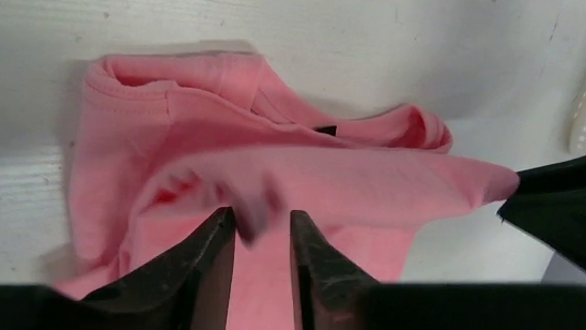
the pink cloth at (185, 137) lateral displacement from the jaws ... 36 mm left
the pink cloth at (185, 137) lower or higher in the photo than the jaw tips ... higher
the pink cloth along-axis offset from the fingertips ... 49 mm
